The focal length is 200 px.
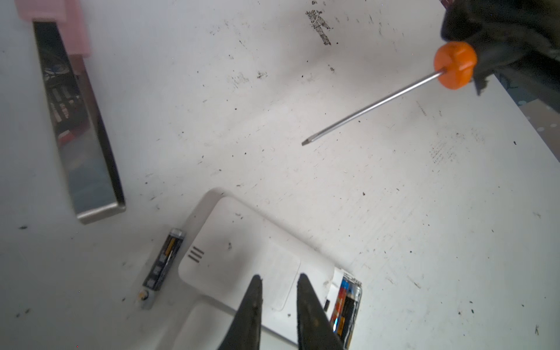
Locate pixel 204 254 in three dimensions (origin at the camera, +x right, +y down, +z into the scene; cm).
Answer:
(-4.6, 4.8, 12.2)

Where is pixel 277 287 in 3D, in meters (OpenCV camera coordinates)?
(-0.001, 0.069, 0.124)

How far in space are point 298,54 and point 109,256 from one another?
22.0 cm

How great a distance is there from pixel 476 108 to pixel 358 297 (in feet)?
1.08

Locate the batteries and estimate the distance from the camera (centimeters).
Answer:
[162,266], 11.8 centimeters

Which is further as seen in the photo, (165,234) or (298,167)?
(298,167)

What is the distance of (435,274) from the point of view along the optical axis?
0.623ft

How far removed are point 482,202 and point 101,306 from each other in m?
0.38

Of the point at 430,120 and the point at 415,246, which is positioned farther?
the point at 430,120

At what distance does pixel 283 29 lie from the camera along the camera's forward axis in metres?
0.21

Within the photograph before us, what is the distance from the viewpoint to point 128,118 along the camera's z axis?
0.454ft

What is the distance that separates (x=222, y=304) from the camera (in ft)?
0.41

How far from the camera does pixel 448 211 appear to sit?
21.8 cm

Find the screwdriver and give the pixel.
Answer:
(375, 104)

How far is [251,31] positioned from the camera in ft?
0.64

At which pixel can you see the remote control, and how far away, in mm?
(242, 242), 125 mm

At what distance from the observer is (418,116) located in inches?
9.60

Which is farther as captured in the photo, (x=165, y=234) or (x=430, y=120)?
(x=430, y=120)

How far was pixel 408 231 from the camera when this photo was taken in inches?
7.59

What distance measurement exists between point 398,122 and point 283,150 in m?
0.15
